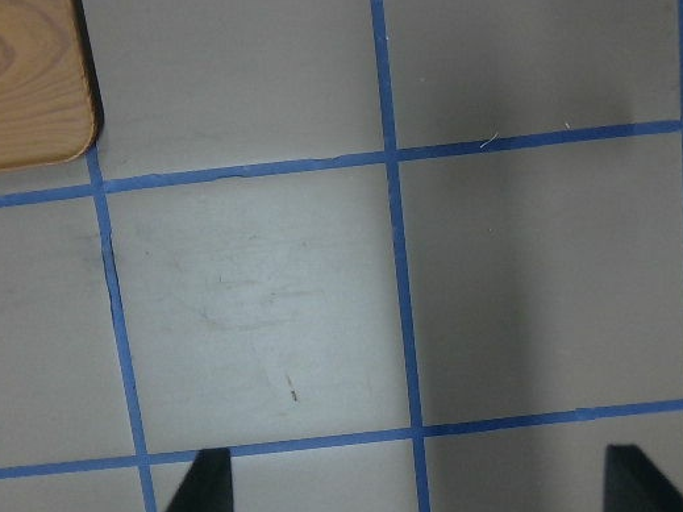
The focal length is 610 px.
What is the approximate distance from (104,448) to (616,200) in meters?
0.485

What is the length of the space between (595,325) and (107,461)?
43.9 cm

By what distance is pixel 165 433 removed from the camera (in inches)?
21.29

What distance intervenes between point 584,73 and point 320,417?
361mm

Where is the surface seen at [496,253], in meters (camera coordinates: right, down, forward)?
(0.129, -0.002, 0.502)

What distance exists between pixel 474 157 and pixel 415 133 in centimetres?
5.2

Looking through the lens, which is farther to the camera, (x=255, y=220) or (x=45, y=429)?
(x=45, y=429)

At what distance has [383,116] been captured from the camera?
19.16 inches

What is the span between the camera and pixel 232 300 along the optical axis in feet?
1.700

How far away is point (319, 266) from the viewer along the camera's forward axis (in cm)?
51.0

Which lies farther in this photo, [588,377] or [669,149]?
[588,377]

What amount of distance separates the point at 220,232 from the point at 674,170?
37.6 centimetres

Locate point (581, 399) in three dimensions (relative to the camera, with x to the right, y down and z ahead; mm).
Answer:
(207, 124, 521)

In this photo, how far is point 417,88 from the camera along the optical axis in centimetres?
48.2

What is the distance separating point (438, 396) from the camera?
1.724ft

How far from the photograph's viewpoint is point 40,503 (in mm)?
557

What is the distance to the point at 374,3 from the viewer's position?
1.548 feet

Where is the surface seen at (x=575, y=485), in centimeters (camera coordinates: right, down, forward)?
(20.7, 20.3, 53.5)

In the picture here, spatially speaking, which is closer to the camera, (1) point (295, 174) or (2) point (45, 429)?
(1) point (295, 174)

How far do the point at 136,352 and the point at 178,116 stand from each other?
20.2cm

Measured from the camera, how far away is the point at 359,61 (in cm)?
48.0
